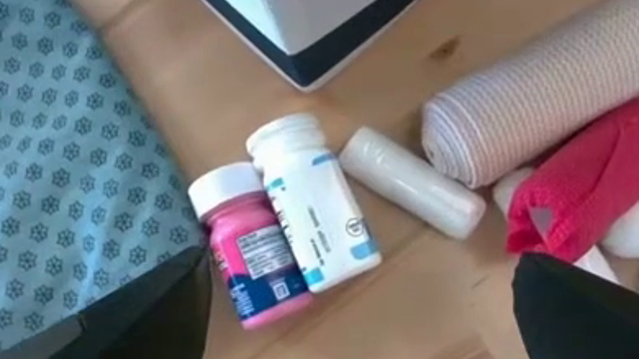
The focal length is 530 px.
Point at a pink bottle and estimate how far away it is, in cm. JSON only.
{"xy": [249, 253], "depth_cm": 26.0}
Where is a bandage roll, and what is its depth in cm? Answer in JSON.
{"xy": [589, 49], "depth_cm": 26.3}
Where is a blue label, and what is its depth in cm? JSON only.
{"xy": [315, 205], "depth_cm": 25.0}
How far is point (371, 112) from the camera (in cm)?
30.4
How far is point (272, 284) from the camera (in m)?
0.26
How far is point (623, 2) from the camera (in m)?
0.27
